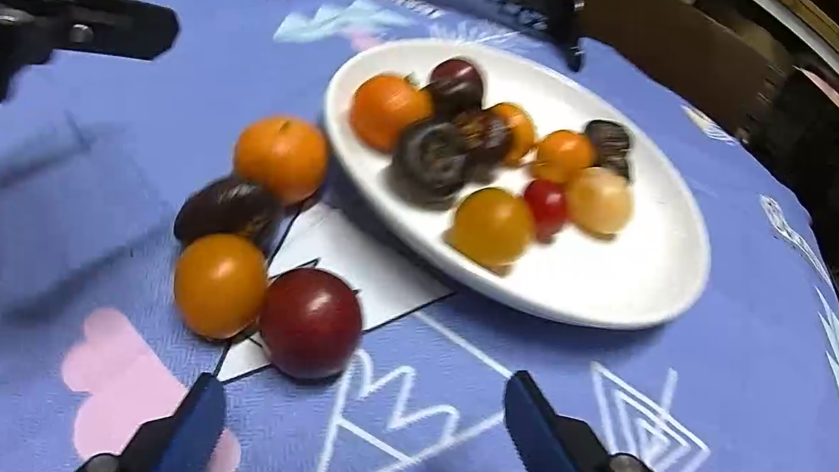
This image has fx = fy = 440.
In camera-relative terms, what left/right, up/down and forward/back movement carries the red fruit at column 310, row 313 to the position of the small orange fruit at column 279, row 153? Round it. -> 2 centimetres left / 7 centimetres up / 5 centimetres forward
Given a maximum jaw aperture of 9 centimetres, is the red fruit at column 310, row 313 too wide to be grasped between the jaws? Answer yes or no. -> no
